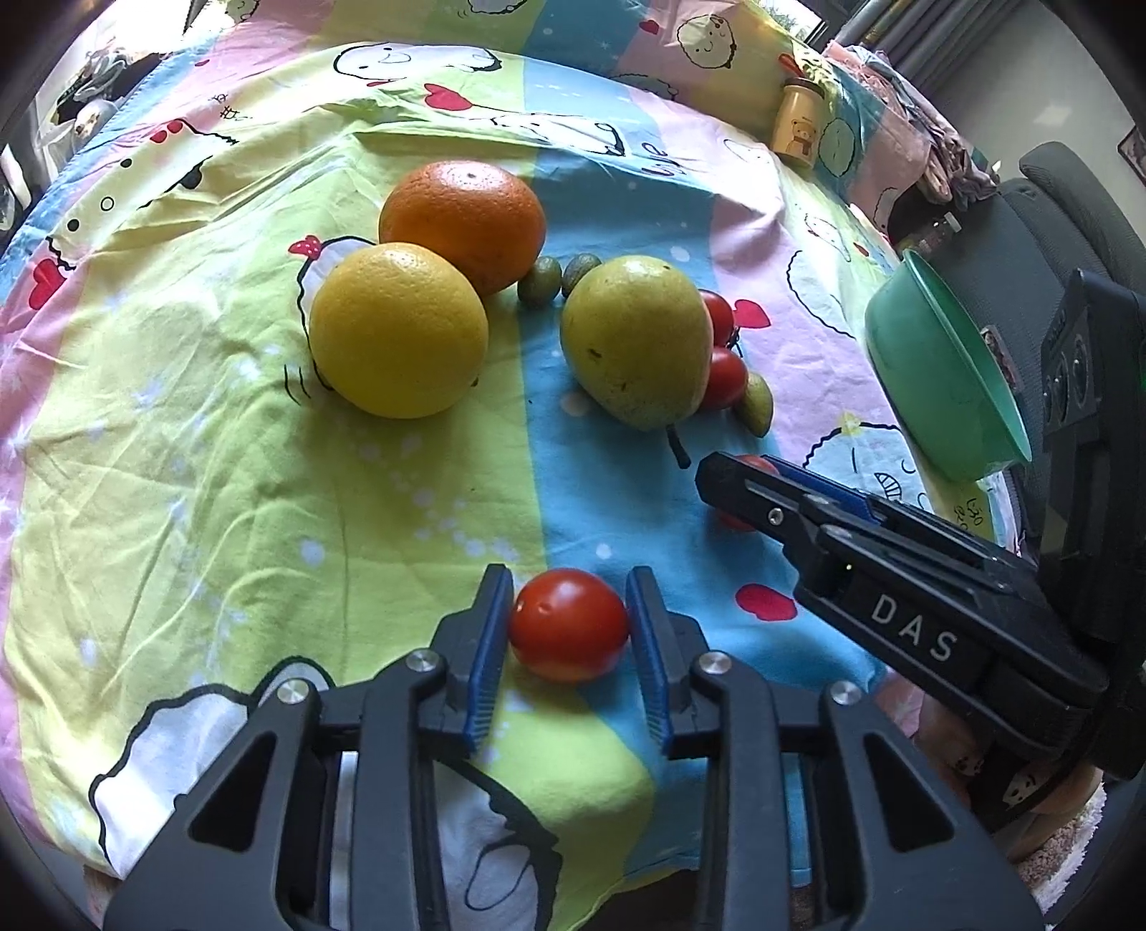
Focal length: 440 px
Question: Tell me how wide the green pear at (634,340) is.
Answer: 5.7cm.

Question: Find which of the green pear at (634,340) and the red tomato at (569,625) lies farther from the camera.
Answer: The green pear.

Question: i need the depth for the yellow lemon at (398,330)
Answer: 10.4cm.

